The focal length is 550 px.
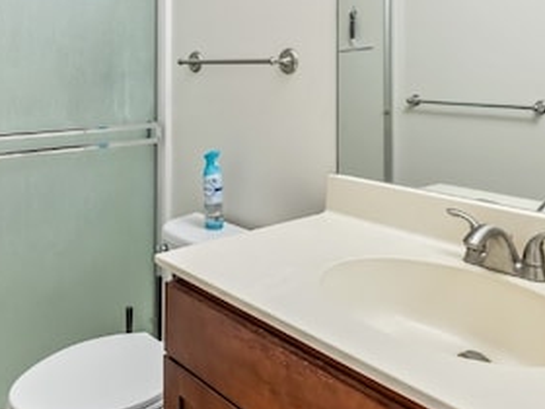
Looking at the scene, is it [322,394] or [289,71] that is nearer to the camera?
[322,394]

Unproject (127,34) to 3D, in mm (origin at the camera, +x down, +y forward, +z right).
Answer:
(-582, 1778, -498)

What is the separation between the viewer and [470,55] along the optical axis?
1197mm

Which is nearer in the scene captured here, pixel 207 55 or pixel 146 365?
pixel 146 365

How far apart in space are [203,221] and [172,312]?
0.68 meters

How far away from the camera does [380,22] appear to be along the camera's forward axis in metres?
1.32

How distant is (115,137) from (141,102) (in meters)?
0.16

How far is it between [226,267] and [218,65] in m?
0.89

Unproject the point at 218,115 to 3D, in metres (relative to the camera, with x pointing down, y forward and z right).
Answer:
(-0.29, 1.72, -0.18)

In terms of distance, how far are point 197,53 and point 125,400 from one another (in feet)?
3.43

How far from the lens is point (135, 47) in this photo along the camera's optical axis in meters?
1.81

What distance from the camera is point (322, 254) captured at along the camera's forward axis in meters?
1.12

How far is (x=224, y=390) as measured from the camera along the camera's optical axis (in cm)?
92

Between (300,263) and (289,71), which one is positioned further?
(289,71)

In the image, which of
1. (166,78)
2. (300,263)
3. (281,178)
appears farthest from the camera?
(166,78)

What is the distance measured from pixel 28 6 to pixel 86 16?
0.20 meters

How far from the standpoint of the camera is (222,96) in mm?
1697

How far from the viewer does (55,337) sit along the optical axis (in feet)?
5.88

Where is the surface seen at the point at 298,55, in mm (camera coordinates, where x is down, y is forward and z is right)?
(-405, 1461, 66)

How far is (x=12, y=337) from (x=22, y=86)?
77 centimetres

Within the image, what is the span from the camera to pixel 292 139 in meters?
1.52

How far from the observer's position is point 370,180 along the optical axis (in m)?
1.35

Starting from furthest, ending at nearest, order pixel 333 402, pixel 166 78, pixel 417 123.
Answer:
pixel 166 78
pixel 417 123
pixel 333 402
